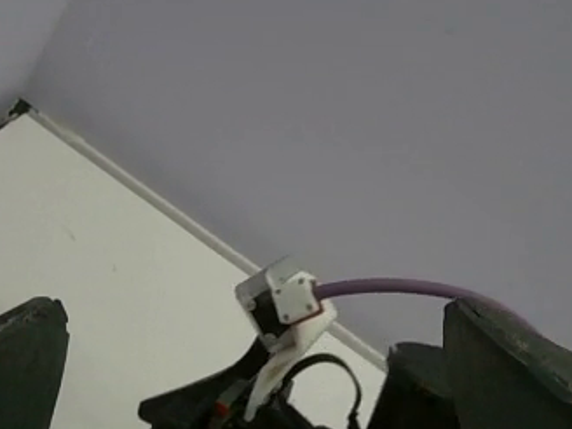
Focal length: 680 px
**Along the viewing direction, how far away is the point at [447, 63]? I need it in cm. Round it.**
Roughly 72 cm.

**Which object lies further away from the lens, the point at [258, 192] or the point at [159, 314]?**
The point at [258, 192].

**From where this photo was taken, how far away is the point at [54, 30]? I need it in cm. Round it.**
Roughly 79 cm.

